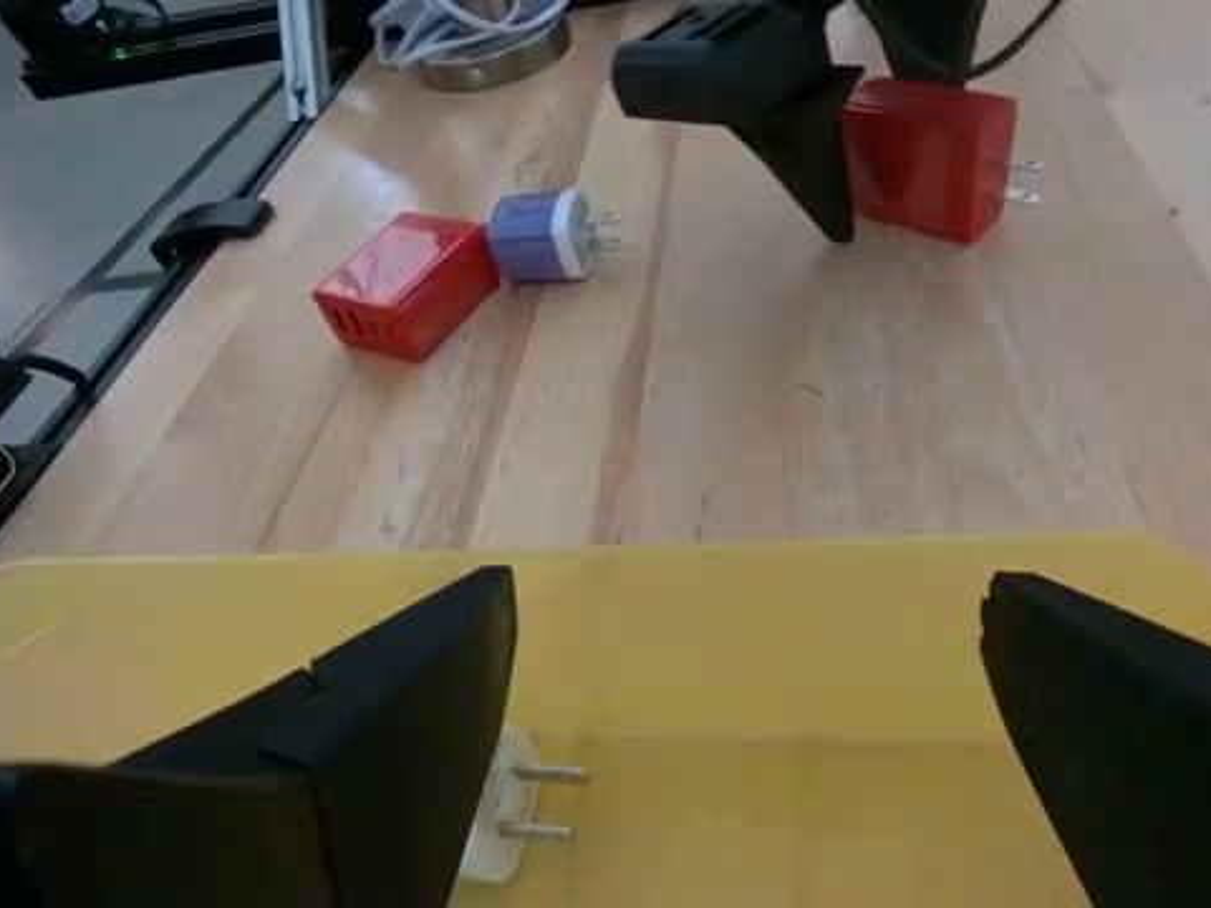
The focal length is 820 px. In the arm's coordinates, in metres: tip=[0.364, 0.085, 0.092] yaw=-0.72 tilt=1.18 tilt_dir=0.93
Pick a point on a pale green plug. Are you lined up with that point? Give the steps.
Pale green plug: pixel (505, 808)
Going straight down, the gripper lands at: (804, 854)
Offset right in the image ≈ -0.060 m
Offset up in the image ≈ 0.007 m
Image right, in the arm's axes = (cos(yaw), sin(yaw)) = (cos(-0.72), sin(-0.72)) = (0.752, -0.659)
Image up, in the arm's axes = (-sin(yaw), cos(yaw)) = (0.659, 0.752)
Move = offset right · image right + offset up · image up = -0.060 · (0.752, -0.659) + 0.007 · (0.659, 0.752) = (-0.041, 0.045) m
Target = tip + move = (0.364, 0.085) + (-0.041, 0.045) = (0.323, 0.130) m
Distance to move = √((-0.041)² + 0.045²) = 0.061 m
Lined up (within 0.02 m)? 0.061 ≥ 0.02, so no
